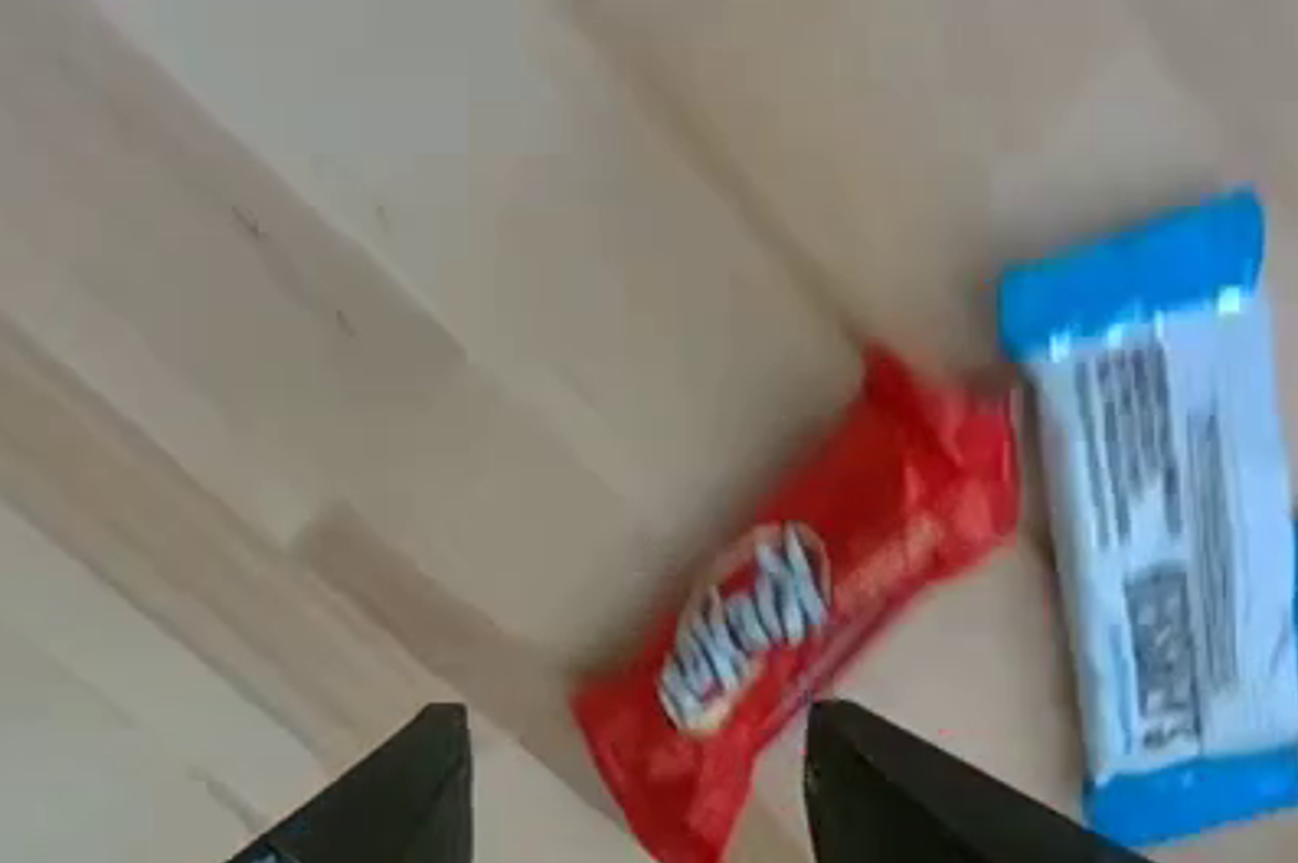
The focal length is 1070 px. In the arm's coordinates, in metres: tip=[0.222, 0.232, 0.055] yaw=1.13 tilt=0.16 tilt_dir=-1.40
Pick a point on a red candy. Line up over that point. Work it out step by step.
Red candy: pixel (887, 508)
Going straight down, the gripper lands at: (689, 535)
Gap right in the picture ≈ 0.026 m
Gap up in the picture ≈ 0.013 m
Picture right, in the arm's axes = (cos(yaw), sin(yaw)) = (cos(1.13), sin(1.13)) = (0.427, 0.904)
Picture up, in the arm's axes = (-sin(yaw), cos(yaw)) = (-0.904, 0.427)
Move = gap right × picture right + gap up × picture up = 0.026 × (0.427, 0.904) + 0.013 × (-0.904, 0.427) = (-0.001, 0.029) m
Goal = tip + move = (0.222, 0.232) + (-0.001, 0.029) = (0.221, 0.261) m
Length of the move = √((-0.001)² + 0.029²) = 0.029 m
Lined up before moving (within 0.02 m)? 0.029 ≥ 0.02, so no
